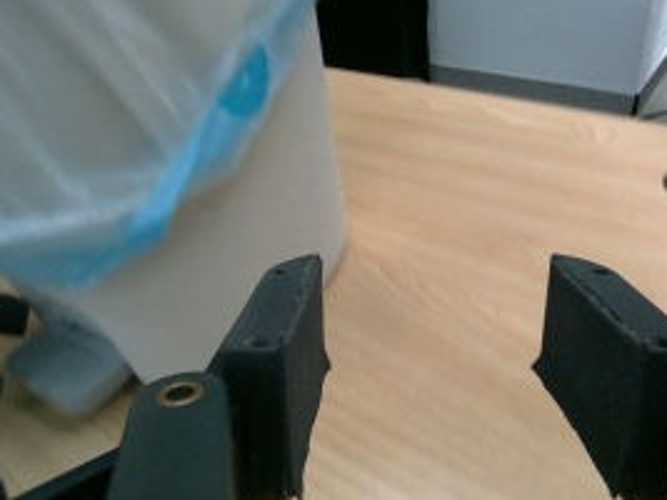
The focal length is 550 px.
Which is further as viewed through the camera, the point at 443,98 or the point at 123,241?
the point at 443,98

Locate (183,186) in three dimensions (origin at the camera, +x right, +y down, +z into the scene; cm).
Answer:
(-5.7, -2.4, 21.6)

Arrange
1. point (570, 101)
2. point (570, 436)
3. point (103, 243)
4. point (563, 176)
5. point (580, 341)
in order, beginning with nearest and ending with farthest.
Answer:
point (580, 341) → point (103, 243) → point (570, 436) → point (563, 176) → point (570, 101)

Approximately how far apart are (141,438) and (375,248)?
32.0 centimetres

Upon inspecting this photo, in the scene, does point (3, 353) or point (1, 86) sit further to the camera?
point (3, 353)

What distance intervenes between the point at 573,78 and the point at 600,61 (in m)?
0.104

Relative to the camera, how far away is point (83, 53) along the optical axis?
0.622ft

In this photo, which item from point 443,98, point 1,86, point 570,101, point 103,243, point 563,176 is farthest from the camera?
point 570,101

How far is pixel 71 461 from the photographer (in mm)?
286

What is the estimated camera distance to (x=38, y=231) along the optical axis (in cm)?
21.5

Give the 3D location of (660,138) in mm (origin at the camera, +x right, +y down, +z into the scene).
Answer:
(270, -92, 425)

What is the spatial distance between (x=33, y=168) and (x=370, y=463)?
185 millimetres

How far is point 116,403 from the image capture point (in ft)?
1.017

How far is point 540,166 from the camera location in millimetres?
423

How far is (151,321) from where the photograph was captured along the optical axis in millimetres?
265

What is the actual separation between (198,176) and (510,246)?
21.8cm

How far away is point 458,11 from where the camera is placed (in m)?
1.841

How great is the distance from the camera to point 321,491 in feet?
0.805

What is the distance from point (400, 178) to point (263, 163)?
0.203 metres

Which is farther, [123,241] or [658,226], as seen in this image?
[658,226]

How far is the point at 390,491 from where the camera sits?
0.239m

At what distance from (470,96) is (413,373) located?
0.353 metres

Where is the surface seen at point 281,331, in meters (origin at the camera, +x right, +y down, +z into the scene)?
(-0.007, 0.011, 0.077)
